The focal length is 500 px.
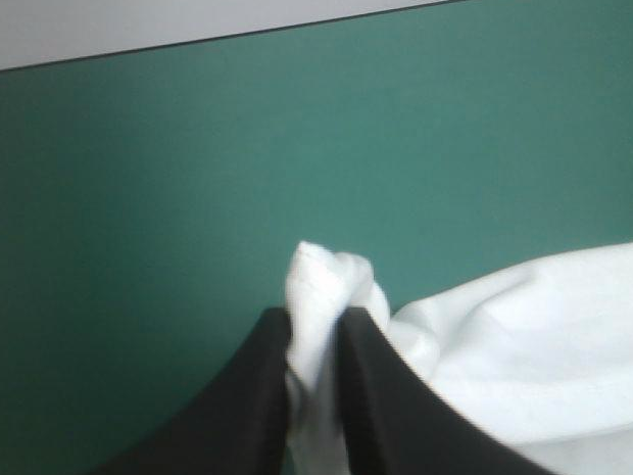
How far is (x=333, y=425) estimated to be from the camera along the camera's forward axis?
0.12 meters

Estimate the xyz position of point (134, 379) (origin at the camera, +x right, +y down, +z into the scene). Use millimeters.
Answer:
(-79, 61, 224)

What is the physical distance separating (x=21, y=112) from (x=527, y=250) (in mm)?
271

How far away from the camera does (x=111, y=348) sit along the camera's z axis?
0.23 metres

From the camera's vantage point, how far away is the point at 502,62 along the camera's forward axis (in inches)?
12.32

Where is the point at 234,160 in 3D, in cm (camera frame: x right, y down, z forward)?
(-4.3, -4.0, 26.2)

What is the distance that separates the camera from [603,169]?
304 mm

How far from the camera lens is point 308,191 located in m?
0.27

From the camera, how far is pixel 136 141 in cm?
25.6

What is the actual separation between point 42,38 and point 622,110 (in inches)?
13.48

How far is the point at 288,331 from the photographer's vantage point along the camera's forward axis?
104 millimetres

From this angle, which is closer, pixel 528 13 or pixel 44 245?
pixel 44 245

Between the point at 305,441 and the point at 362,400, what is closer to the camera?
the point at 362,400

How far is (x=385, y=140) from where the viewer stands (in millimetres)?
282

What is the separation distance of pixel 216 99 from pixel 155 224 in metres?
0.08

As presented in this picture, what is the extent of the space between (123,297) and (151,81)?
11.6 centimetres

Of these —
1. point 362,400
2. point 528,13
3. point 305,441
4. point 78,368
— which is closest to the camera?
point 362,400

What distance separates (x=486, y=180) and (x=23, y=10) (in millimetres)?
265

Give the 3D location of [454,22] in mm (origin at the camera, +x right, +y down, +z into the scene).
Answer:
(87, -136, 315)

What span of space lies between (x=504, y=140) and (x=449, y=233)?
0.235ft

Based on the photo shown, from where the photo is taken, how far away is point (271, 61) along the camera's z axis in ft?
0.93

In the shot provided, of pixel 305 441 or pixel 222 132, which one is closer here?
pixel 305 441

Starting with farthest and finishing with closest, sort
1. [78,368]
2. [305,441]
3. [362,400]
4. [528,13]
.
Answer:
[528,13] → [78,368] → [305,441] → [362,400]
